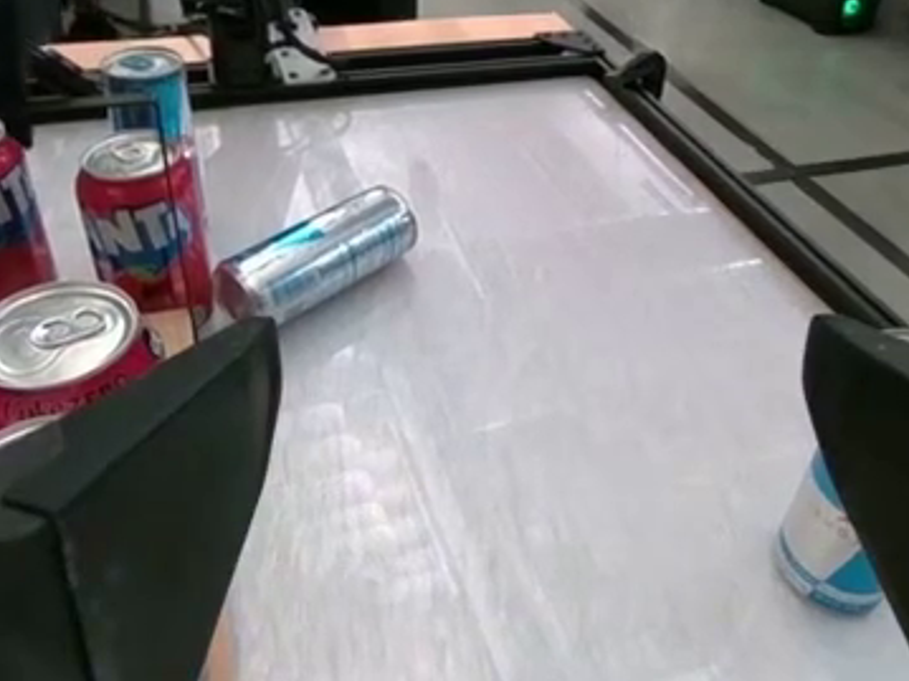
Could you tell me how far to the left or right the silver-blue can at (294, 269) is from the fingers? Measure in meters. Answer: It's 0.12 meters left.
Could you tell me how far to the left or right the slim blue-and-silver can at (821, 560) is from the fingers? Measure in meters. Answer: It's 0.15 meters right.
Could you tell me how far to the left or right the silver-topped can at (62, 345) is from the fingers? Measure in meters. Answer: It's 0.15 meters left.
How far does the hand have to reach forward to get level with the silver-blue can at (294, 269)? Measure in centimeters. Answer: That'd be 37 centimeters.
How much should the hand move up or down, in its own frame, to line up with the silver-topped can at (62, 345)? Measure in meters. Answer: It's 0.08 meters down.
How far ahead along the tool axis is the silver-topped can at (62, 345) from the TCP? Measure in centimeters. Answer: 15 centimeters along the approach axis.
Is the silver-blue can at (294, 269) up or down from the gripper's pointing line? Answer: Go down.
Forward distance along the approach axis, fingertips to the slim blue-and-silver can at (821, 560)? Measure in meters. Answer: 0.20 meters more.
